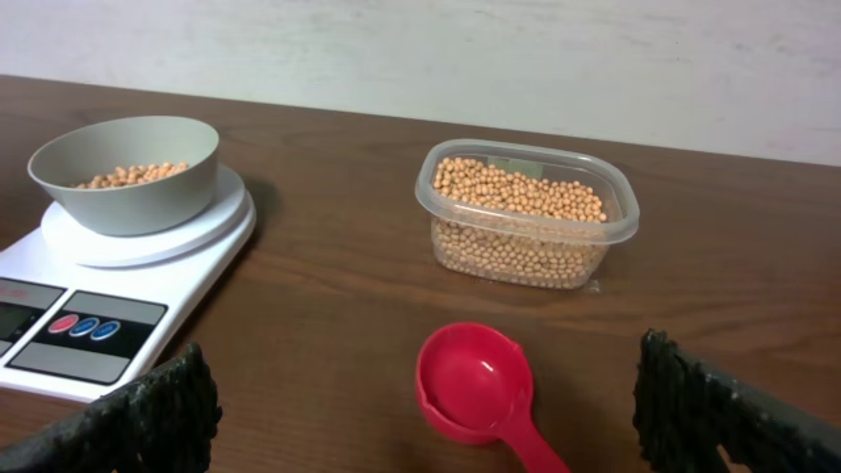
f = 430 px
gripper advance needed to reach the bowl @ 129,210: 18.6cm
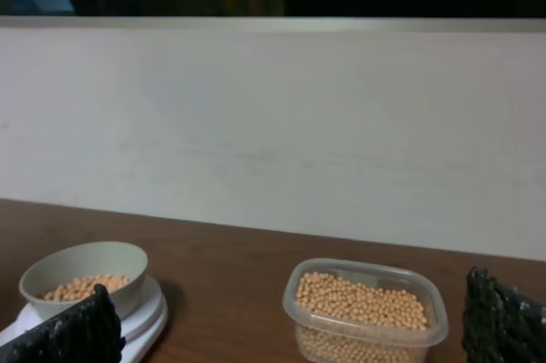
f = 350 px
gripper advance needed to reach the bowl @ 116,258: 27.5cm
